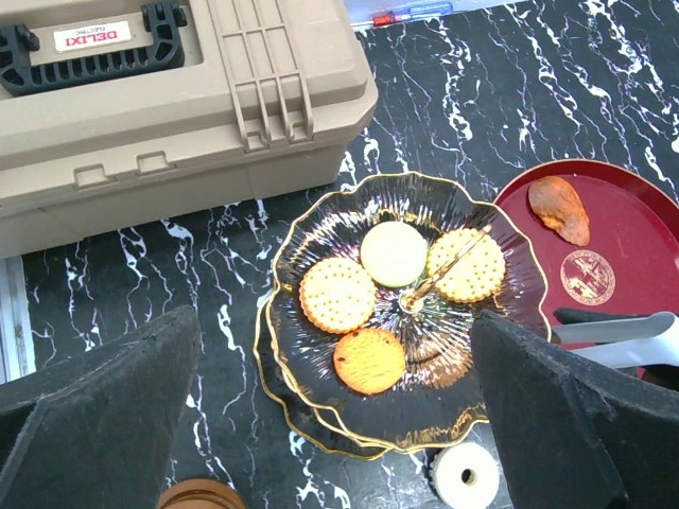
**With 4 inches more along my pointing direction, would I still be short of the top-tier biscuits seen at (336, 296)? (yes/no)**
no

